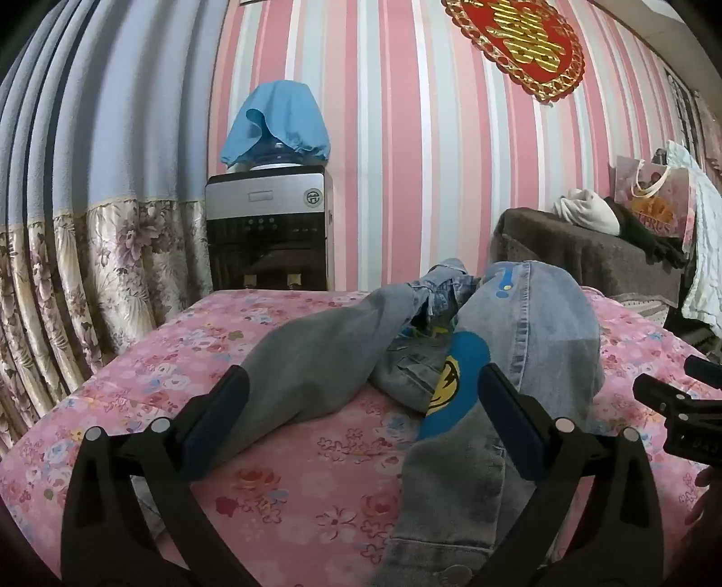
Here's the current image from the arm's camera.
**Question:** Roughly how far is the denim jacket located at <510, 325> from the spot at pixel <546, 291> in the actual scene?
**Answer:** 9.9 cm

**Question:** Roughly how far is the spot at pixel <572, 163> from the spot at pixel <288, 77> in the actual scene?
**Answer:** 126.9 cm

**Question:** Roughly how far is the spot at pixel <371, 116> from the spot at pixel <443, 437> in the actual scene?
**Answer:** 103.0 cm

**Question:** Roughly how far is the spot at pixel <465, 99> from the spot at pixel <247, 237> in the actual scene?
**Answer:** 94.5 cm

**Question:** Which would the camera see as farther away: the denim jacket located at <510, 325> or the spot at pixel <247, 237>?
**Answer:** the spot at pixel <247, 237>

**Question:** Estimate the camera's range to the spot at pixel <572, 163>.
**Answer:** 89.7 cm

